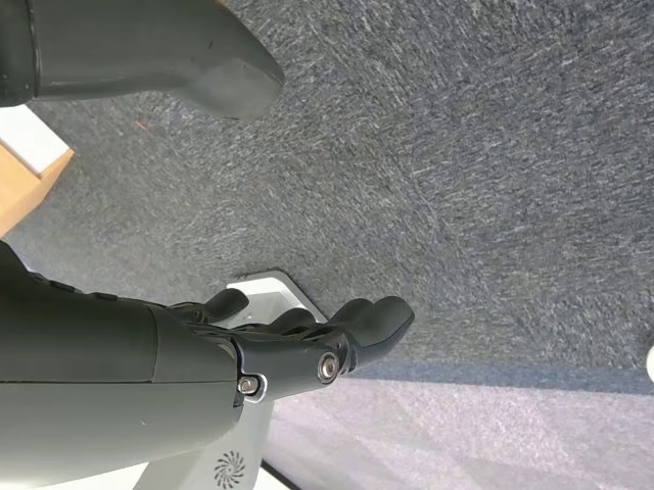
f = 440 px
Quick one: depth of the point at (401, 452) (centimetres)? 230.2 cm
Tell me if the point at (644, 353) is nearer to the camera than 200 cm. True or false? true
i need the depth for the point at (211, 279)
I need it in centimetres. 172.6 cm
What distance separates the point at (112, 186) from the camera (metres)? 1.504 m
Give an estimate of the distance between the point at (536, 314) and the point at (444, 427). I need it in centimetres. 93.4 cm
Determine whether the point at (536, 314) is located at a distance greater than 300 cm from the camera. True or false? false
